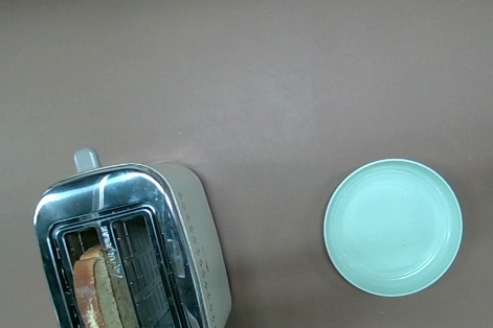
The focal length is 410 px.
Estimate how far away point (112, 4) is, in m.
0.580
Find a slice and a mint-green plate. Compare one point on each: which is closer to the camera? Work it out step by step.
Slice: at (102, 293), depth ~ 38.9 cm
Mint-green plate: at (391, 220), depth ~ 59.2 cm
Depths: 38.9 < 59.2
Closer: slice
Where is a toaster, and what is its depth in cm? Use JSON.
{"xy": [146, 214], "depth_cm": 41.8}
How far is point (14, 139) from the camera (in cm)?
59.3
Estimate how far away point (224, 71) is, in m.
0.586
